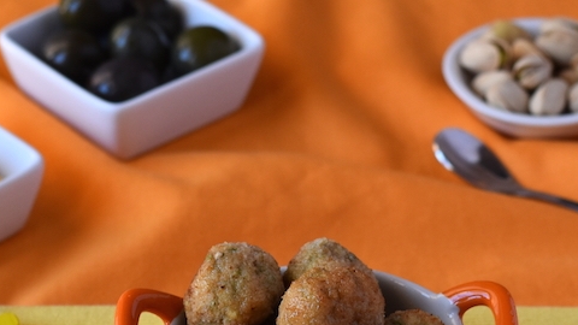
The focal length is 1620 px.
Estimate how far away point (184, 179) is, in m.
0.63
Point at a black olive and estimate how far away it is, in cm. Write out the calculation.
Position in the image: (123, 78)
Edge pixels: (89, 84), (157, 72)
Size in pixels = √((157 − 89)² + (84 − 72)²) = 69 px
True size ≈ 2.7 cm
Distance from the camera = focal length × true size ÷ size in pixels = 1620 × 2.7 ÷ 69 = 63.4 cm
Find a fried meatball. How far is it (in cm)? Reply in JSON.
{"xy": [330, 317], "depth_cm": 46.1}
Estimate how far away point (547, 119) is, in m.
0.66
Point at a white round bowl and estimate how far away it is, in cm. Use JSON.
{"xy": [532, 122], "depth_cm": 66.4}
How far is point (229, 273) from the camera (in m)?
0.48
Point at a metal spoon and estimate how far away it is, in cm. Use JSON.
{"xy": [503, 181], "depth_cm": 65.2}
